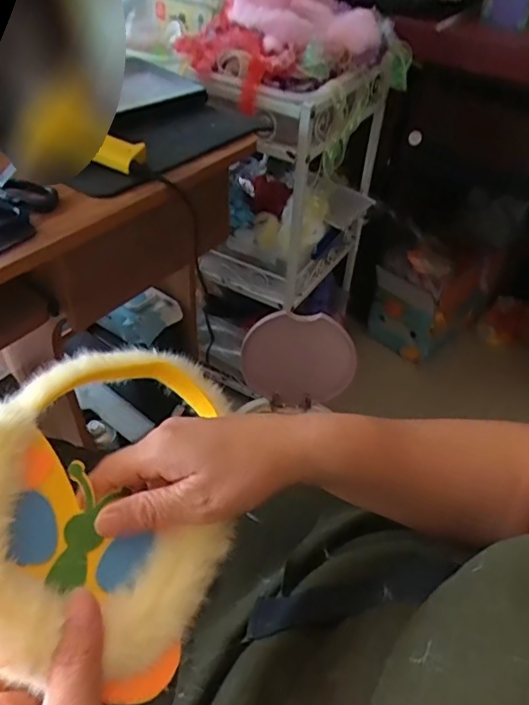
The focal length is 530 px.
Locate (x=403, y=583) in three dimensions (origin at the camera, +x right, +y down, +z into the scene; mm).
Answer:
(79, 132, 296)

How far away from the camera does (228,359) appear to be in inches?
46.96

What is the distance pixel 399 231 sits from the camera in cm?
120.9

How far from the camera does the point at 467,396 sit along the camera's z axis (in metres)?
1.52

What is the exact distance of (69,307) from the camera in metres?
0.58

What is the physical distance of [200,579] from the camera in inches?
10.95

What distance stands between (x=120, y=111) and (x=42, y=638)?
0.69 meters

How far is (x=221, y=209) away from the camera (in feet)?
2.37

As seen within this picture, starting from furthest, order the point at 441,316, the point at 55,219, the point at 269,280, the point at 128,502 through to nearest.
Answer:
the point at 441,316 → the point at 269,280 → the point at 55,219 → the point at 128,502

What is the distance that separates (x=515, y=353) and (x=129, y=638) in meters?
1.37

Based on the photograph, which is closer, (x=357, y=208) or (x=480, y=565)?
(x=480, y=565)

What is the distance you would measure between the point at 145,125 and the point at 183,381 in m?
0.50

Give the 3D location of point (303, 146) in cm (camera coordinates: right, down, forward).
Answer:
(5.8, -30.4, 81.3)

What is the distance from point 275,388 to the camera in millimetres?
892

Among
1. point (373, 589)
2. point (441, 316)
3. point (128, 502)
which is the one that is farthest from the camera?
point (441, 316)

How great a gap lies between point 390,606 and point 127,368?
21.9 centimetres

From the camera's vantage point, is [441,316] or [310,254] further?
[441,316]

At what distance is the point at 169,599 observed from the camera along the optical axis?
265 millimetres

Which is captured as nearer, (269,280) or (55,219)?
(55,219)

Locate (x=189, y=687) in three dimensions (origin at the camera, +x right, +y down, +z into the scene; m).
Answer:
(-0.050, 0.223, 0.337)

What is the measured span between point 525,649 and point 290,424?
0.491ft

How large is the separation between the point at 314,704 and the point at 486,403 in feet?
4.58

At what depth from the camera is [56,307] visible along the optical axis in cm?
58.4
